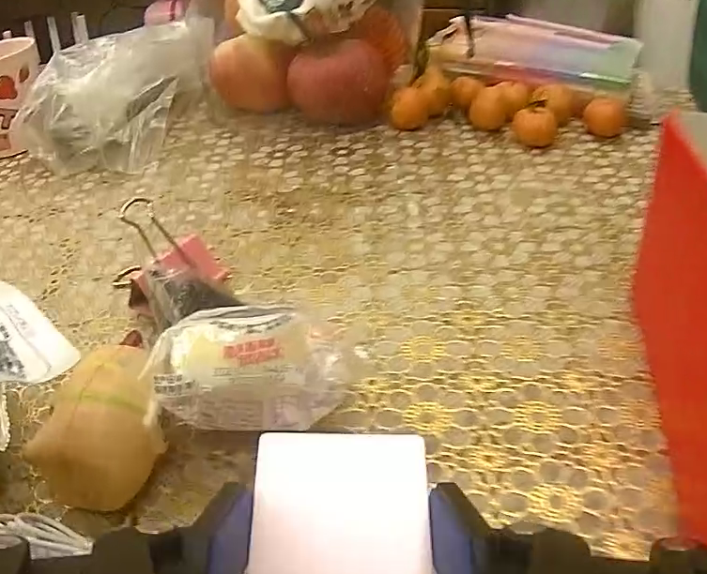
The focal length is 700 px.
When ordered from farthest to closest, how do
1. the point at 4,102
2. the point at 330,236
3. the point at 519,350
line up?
the point at 4,102 > the point at 330,236 > the point at 519,350

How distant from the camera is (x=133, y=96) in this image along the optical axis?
20.85 inches

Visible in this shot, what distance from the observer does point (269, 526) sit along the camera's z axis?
13.6 centimetres

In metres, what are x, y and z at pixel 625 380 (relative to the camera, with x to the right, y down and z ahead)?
(0.130, 0.043, 0.315)

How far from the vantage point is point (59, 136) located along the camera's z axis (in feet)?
1.705

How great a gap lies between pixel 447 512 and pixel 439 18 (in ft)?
5.327

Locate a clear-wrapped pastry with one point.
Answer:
[247, 366]

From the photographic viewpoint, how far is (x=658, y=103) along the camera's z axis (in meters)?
0.615

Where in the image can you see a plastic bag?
(106, 98)

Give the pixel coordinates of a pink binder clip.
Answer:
(172, 267)

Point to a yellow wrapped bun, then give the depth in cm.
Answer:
(101, 422), 24.8 cm

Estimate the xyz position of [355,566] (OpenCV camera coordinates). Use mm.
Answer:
(0, 54, 129)

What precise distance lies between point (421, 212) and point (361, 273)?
0.078m

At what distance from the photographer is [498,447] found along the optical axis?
287mm

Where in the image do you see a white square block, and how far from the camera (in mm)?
(338, 516), 137 mm

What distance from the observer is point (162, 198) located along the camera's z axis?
0.487 m

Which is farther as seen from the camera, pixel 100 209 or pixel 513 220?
pixel 100 209

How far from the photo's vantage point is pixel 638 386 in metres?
0.311

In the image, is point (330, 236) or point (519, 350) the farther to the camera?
point (330, 236)

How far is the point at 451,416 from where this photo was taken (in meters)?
0.303

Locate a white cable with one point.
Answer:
[31,530]

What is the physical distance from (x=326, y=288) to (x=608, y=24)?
159.4cm

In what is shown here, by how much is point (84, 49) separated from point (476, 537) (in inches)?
21.99
